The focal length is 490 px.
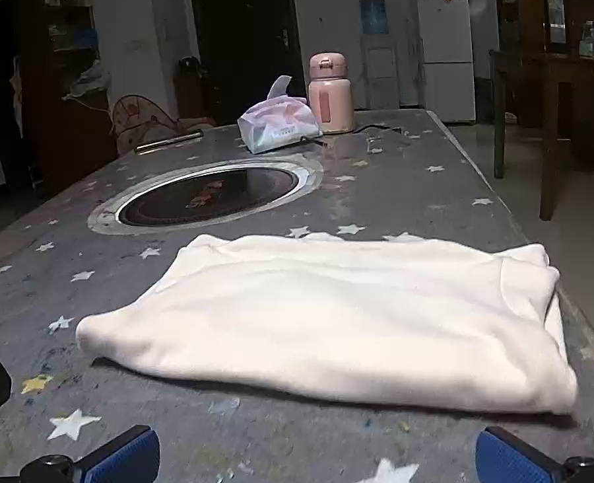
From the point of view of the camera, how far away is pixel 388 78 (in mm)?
4699

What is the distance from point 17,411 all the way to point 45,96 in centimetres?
399.2

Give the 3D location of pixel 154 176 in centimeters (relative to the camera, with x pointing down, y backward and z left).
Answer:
(-11.2, -78.5, 23.4)

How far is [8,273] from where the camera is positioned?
1.580 feet

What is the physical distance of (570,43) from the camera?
3275 millimetres

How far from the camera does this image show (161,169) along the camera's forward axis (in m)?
0.841

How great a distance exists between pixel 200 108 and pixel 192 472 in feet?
15.254

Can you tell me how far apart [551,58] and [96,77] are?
3.673m

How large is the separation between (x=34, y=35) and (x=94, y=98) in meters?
0.869

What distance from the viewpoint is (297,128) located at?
32.14 inches

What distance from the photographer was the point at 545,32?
378.8cm

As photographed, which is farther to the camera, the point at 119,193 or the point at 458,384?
the point at 119,193

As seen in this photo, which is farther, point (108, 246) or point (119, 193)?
point (119, 193)

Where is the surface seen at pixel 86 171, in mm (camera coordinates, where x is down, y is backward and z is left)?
(-644, -3943, 1809)

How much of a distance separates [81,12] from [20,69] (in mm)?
808

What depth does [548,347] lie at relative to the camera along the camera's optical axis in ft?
0.640

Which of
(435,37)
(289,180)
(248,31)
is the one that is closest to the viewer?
(289,180)

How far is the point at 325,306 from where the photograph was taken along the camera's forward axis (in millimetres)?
271

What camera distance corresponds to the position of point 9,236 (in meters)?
0.624

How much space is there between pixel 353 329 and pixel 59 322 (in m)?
0.241

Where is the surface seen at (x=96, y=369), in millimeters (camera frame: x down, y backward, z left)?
(77, -283, 127)

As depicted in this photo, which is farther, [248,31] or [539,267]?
[248,31]

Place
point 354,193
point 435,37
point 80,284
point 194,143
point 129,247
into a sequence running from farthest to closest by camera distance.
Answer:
point 435,37 > point 194,143 > point 354,193 > point 129,247 > point 80,284
